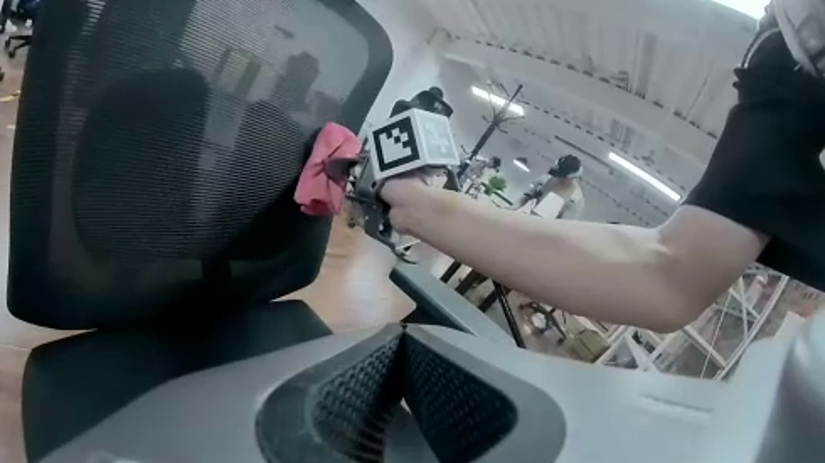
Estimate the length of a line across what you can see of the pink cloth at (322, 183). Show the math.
True size ≈ 14.4 cm
Endpoints: (312, 214), (343, 127)
Size in pixels = sqrt((343 - 312)^2 + (214 - 127)^2) = 92 px
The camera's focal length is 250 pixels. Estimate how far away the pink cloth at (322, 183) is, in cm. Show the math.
Depth = focal length * true size / size in pixels = 250 * 14.4 / 92 = 39.1 cm
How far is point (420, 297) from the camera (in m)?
0.345
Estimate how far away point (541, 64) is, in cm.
299.7
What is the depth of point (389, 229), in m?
0.325
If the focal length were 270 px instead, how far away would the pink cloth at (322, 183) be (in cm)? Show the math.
Depth = focal length * true size / size in pixels = 270 * 14.4 / 92 = 42.3 cm
